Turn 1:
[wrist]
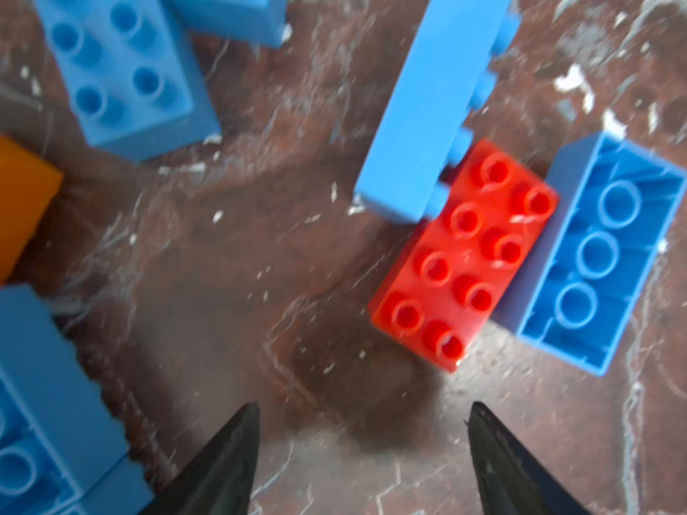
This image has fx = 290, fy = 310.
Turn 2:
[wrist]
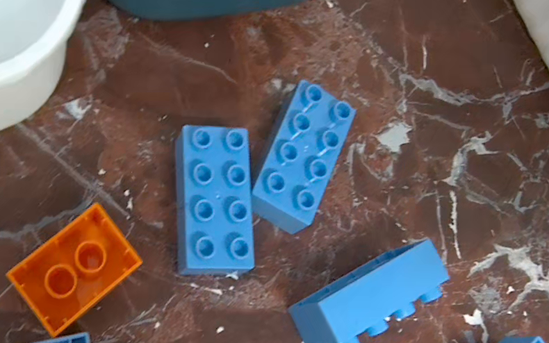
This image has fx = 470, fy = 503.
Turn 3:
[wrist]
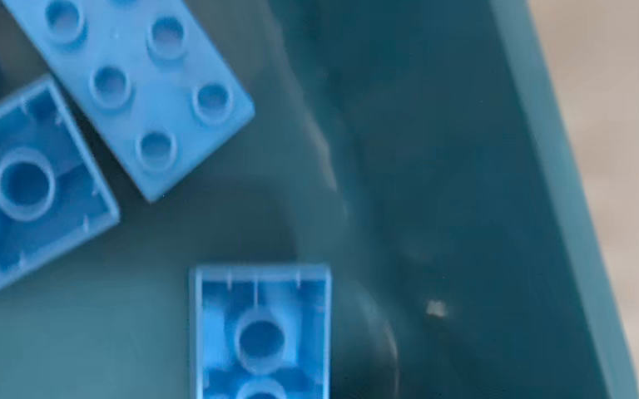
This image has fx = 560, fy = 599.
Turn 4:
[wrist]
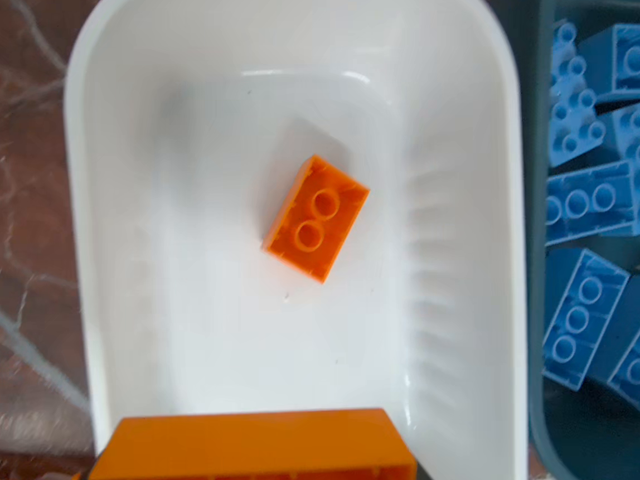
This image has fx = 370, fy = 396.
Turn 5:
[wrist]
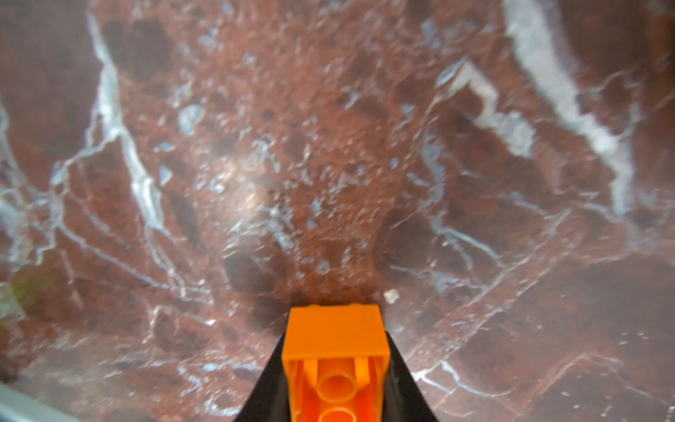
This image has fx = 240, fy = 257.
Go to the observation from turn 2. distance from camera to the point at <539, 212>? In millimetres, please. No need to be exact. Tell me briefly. Roughly 314 millimeters.
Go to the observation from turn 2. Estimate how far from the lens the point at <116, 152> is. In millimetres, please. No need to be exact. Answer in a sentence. It's about 225 millimeters away.
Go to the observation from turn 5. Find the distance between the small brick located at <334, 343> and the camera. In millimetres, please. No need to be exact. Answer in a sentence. I'd say 73 millimeters.
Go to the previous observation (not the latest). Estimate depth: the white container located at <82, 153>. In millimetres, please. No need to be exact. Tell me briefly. 112 millimeters or so.
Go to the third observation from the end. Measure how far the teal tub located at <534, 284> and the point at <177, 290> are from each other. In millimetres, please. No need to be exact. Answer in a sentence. I'd say 82 millimeters.
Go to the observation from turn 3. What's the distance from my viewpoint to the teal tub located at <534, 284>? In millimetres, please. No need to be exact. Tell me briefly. Depth: 112 millimeters.
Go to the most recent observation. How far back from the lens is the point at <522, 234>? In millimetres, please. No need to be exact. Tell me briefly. Somewhere near 84 millimeters.
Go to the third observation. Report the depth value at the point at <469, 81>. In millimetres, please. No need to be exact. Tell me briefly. Estimated at 109 millimeters.
